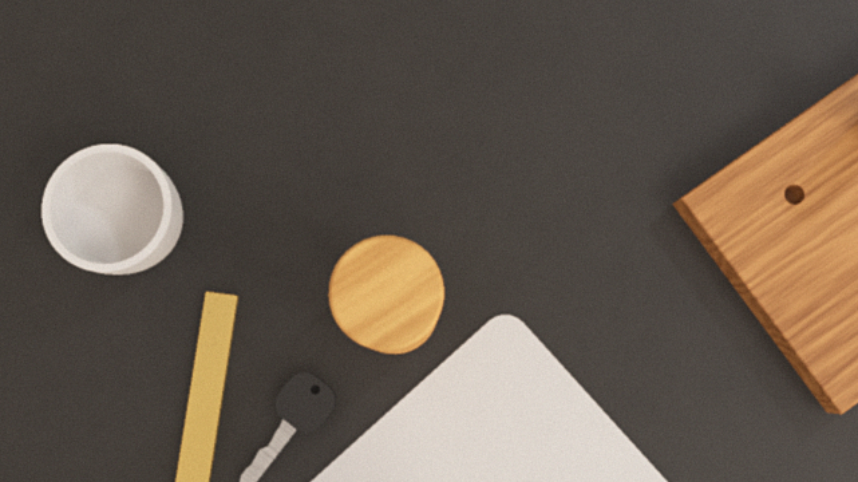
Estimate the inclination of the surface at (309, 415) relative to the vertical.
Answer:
90 deg
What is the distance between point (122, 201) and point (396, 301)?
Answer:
14.9cm
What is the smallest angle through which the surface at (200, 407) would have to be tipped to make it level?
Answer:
0 deg
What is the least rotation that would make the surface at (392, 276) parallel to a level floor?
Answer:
0 deg
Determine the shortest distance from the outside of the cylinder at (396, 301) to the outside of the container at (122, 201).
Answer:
7.5cm
